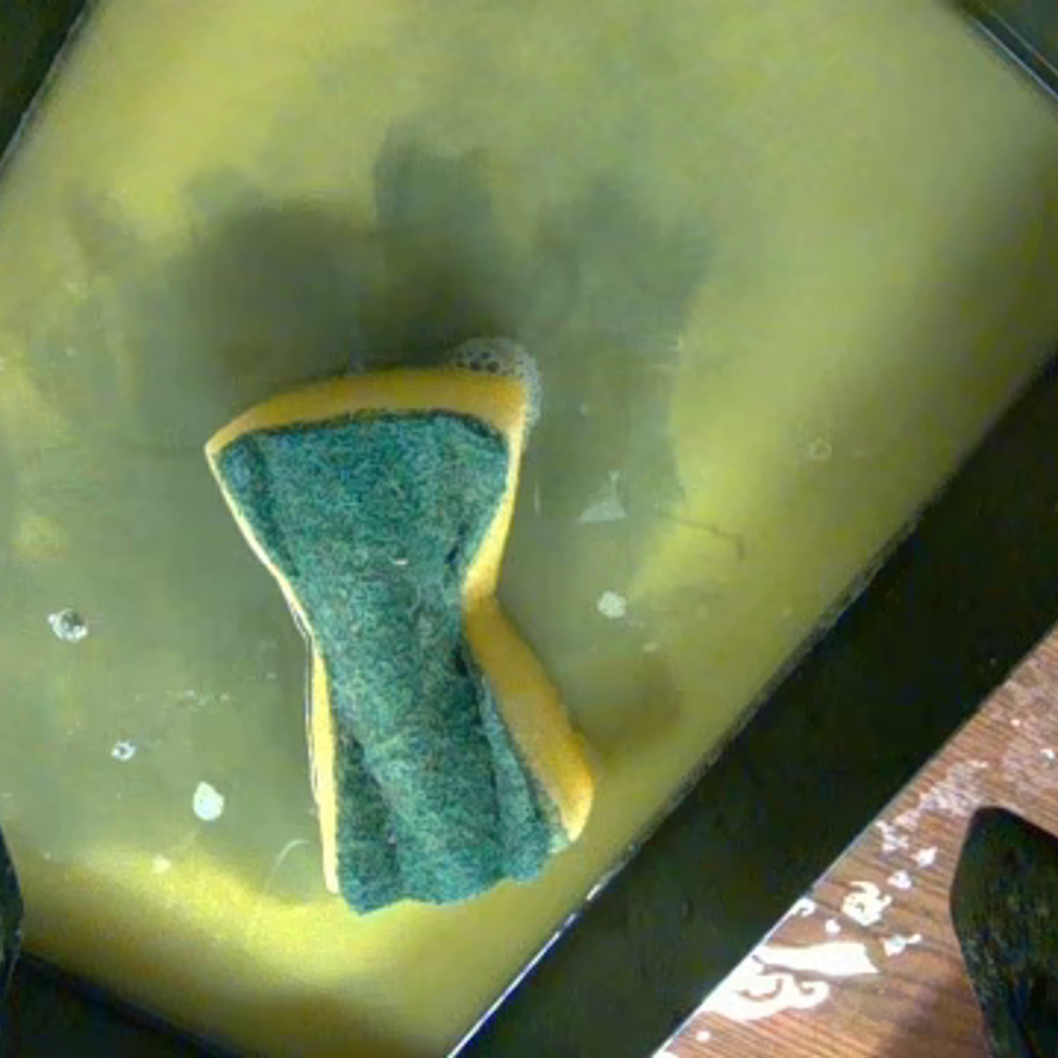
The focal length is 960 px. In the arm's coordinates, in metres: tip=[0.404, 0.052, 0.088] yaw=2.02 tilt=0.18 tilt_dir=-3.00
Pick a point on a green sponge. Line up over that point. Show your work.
Green sponge: at (362, 468)
Where the gripper would land: (464, 623)
Gap right in the picture ≈ -0.016 m
Gap up in the picture ≈ 0.028 m
Picture right, in the arm's axes = (cos(yaw), sin(yaw)) = (cos(2.02), sin(2.02)) = (-0.434, 0.901)
Picture up, in the arm's axes = (-sin(yaw), cos(yaw)) = (-0.901, -0.434)
Move = gap right * picture right + gap up * picture up = -0.016 * (-0.434, 0.901) + 0.028 * (-0.901, -0.434) = (-0.018, -0.027) m
New position = tip + move = (0.404, 0.052) + (-0.018, -0.027) = (0.386, 0.025) m
Length of the move = sqrt((-0.018)^2 + (-0.027)^2) = 0.032 m
Lined up already (within 0.02 m)? 0.032 >= 0.02, so no
